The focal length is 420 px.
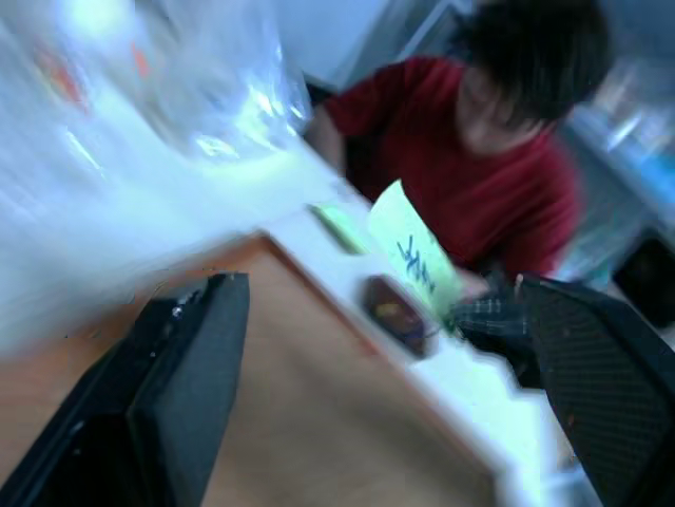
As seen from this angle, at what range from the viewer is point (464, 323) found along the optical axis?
172 millimetres

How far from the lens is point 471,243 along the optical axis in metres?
0.845

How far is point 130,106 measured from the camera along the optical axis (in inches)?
15.61

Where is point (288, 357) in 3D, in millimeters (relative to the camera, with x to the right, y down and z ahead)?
(-33, 70, 282)

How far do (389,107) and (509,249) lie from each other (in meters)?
0.378

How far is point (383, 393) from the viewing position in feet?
1.044

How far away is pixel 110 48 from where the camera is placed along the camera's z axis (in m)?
0.397

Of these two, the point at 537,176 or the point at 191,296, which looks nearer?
the point at 191,296

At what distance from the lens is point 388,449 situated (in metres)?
0.278

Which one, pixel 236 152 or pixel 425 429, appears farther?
pixel 236 152

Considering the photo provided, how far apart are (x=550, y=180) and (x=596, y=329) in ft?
2.717

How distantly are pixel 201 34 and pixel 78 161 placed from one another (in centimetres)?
18.0

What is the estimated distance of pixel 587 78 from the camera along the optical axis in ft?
1.719

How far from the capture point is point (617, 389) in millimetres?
67

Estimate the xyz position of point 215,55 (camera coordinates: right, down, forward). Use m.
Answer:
(-0.116, -0.190, 0.393)

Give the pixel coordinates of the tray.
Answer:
(392,313)

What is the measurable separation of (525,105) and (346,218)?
28.9 cm

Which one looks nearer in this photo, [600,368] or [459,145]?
[600,368]
